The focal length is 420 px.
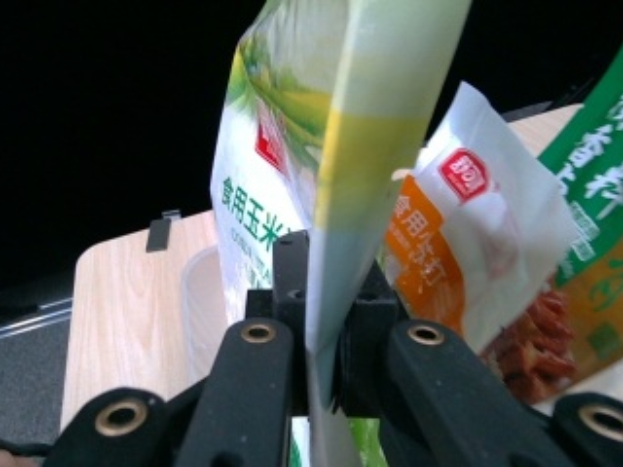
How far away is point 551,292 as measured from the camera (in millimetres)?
226

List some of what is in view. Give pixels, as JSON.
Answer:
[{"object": "green-and-white pouch", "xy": [298, 166]}]

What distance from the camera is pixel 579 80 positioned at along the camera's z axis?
126.5 cm

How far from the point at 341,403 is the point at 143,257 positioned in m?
0.371

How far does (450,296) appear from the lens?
21.0 centimetres

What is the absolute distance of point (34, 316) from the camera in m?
1.171

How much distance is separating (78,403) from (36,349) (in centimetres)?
100.6

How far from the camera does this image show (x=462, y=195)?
228mm

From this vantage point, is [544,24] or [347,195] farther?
[544,24]

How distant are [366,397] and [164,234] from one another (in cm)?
38.5

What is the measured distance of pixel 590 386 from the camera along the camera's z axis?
0.959 ft

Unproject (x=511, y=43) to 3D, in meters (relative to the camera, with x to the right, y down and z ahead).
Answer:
(0.502, -0.481, 1.113)

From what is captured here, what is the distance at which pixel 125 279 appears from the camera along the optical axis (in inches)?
15.40

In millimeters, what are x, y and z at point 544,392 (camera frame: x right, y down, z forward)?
(112, 77, 214)

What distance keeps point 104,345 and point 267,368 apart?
335 mm

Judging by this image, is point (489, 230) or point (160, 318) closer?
point (489, 230)

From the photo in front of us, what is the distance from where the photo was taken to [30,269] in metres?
1.020

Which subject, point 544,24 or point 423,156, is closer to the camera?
point 423,156
